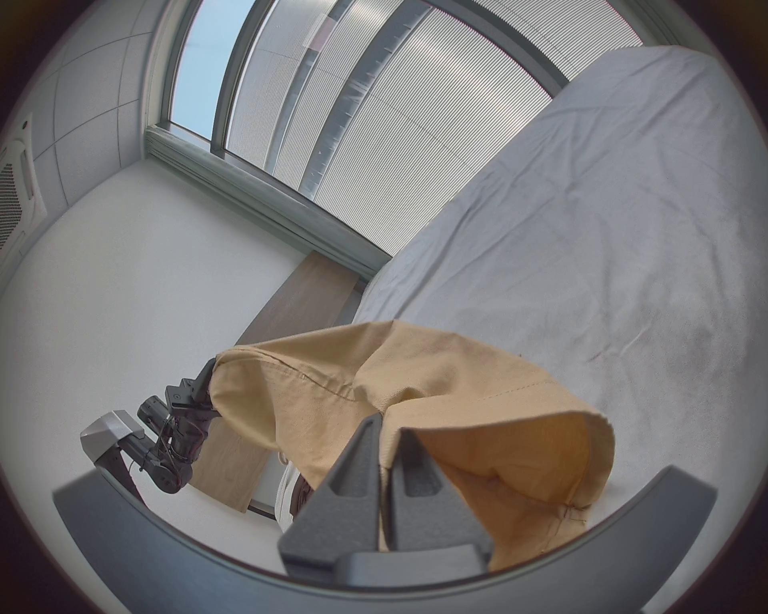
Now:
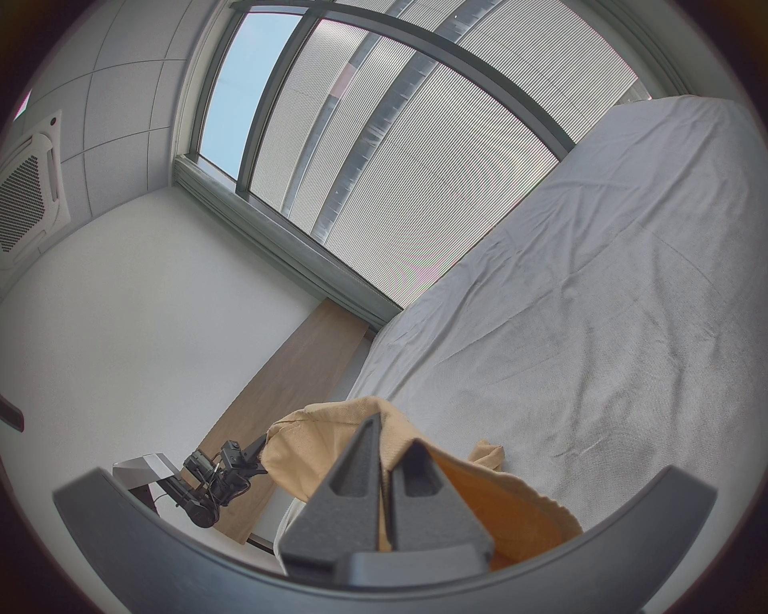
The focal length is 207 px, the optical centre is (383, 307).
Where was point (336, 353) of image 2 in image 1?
[326, 306]
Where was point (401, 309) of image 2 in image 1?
[391, 257]
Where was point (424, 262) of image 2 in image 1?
[414, 205]
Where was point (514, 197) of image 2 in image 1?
[507, 134]
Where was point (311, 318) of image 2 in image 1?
[298, 272]
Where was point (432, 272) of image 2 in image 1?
[423, 216]
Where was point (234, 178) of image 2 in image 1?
[208, 138]
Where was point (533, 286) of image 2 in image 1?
[532, 199]
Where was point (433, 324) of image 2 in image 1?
[425, 259]
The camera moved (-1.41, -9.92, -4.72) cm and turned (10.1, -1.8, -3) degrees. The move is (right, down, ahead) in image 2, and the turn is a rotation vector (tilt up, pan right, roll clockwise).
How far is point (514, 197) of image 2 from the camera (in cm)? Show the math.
Same point in image 1: (507, 134)
Lens distortion: too large to triangulate
Depth ≈ 90.5 cm
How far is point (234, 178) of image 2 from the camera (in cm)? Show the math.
Same point in image 1: (208, 138)
Lens distortion: too large to triangulate
Depth ≈ 139.5 cm
